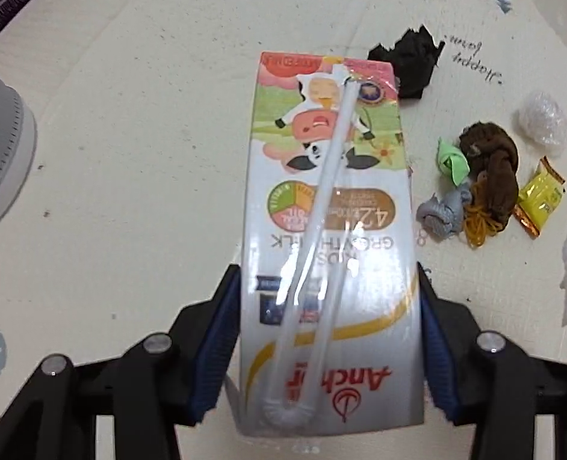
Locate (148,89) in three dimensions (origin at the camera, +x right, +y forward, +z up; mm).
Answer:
(-195, 466, 189)

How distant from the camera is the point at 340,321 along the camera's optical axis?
0.290ft

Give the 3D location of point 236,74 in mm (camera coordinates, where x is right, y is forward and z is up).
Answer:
(-67, 463, 206)

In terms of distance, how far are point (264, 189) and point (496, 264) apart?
367 millimetres

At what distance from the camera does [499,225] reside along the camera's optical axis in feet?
1.149

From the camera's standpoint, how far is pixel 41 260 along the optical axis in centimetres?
39.9

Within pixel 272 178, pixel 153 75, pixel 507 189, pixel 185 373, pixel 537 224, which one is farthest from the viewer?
pixel 153 75

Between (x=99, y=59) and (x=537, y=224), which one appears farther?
(x=99, y=59)

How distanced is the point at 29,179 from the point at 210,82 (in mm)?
301

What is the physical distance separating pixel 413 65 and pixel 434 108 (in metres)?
0.084

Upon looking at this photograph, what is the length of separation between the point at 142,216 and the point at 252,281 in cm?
35.5

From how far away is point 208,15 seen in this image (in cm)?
50.6

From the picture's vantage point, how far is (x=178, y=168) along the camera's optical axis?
425 mm

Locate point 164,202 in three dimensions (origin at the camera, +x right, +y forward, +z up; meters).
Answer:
(-0.139, 0.412, 0.028)

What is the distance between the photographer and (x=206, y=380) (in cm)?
8.0

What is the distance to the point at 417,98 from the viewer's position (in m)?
0.436

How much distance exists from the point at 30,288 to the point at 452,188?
1.766 ft

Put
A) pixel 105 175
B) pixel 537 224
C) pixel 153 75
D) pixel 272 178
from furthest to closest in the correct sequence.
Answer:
pixel 153 75
pixel 105 175
pixel 537 224
pixel 272 178

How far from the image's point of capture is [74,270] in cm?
39.3

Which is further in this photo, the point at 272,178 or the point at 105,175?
the point at 105,175

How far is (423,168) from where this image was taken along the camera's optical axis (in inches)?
16.02

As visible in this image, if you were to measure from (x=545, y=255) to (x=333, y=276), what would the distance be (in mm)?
405
